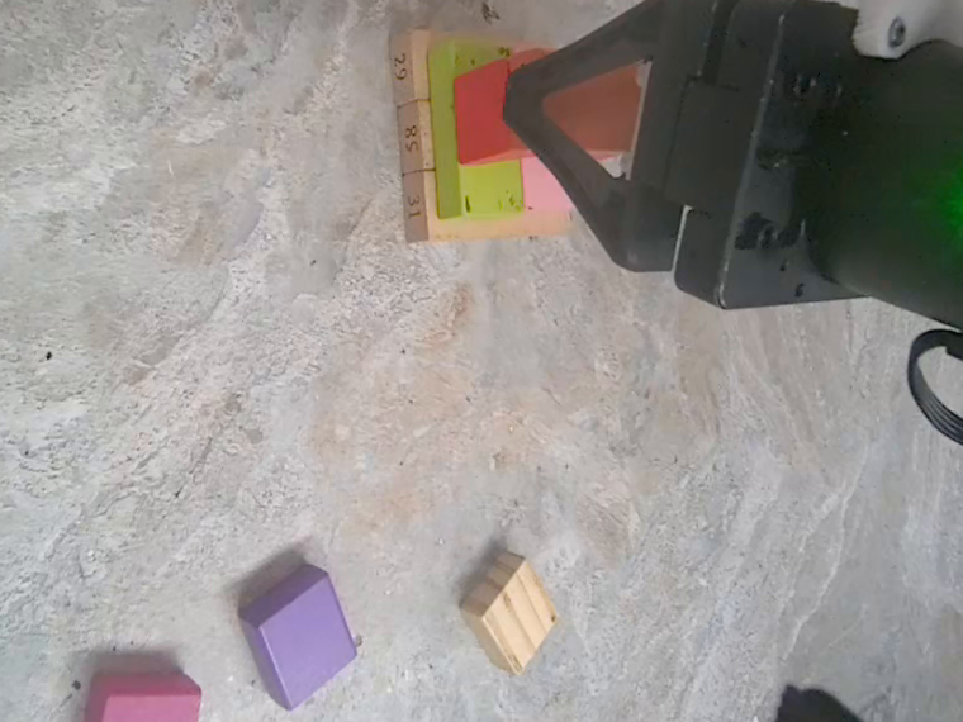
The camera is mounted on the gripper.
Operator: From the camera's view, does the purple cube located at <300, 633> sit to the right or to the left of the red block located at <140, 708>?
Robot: right
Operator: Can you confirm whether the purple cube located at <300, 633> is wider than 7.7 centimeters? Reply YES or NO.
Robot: NO
